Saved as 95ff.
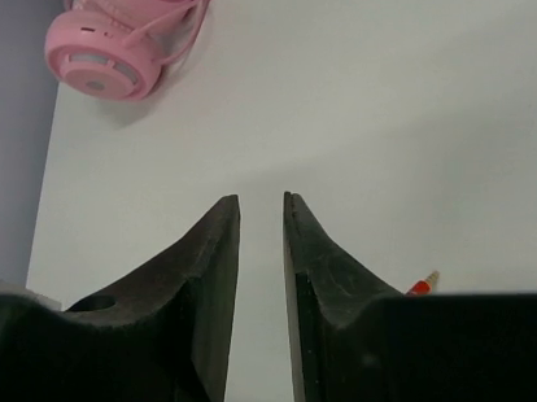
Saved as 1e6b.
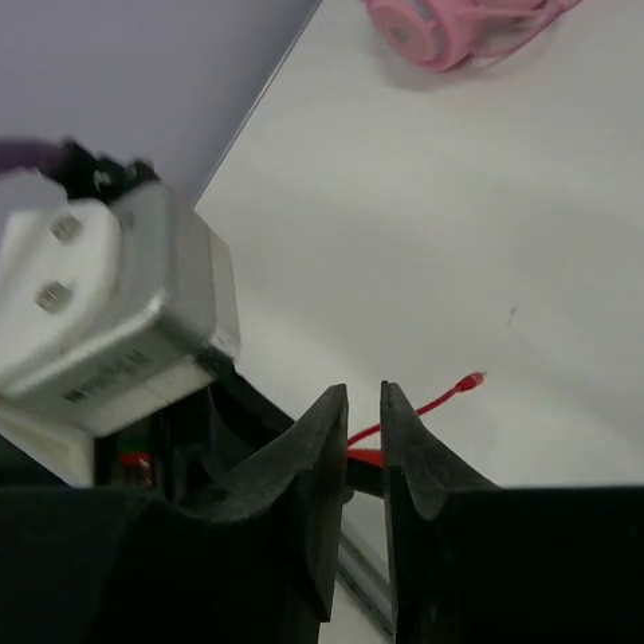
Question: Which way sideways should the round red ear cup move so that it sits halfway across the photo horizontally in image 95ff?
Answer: right

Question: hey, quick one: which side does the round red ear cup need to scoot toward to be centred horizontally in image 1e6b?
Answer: left

